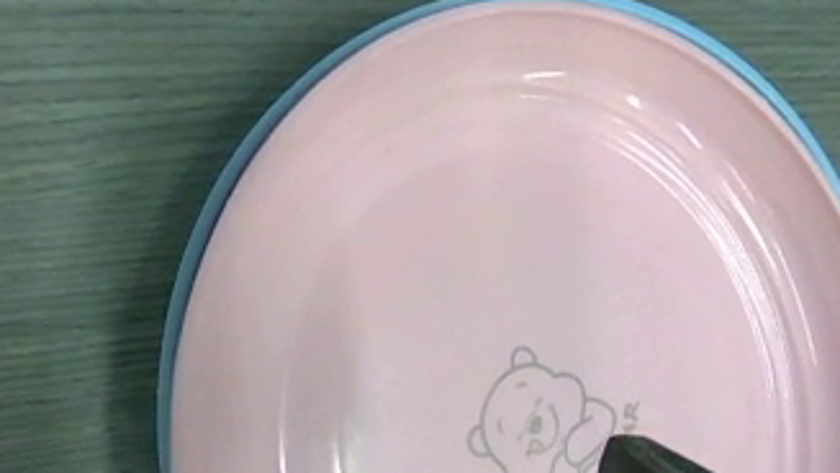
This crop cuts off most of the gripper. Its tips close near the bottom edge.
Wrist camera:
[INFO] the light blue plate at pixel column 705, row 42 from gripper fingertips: 16.0 centimeters
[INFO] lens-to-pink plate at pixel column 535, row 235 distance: 24.4 centimeters
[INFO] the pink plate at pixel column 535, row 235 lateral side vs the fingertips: right
